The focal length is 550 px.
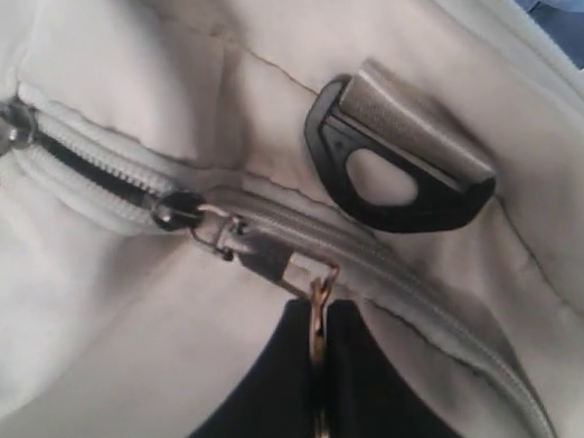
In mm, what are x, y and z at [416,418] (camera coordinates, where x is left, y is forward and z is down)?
(-17, 75, 27)

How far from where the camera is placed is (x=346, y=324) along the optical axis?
10.4cm

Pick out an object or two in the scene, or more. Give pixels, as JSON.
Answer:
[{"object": "top zipper", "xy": [92, 173]}]

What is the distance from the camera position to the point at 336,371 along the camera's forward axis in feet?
0.30

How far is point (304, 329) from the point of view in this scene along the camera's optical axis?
101mm

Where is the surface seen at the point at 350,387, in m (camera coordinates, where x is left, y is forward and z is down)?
(-0.009, 0.083, 0.025)

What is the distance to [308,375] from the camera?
0.296 ft

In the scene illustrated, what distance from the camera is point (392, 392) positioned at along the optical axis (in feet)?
0.27

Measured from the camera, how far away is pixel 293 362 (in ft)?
0.30

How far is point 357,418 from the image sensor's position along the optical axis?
7.5cm

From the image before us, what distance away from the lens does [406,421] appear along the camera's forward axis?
7.4 cm
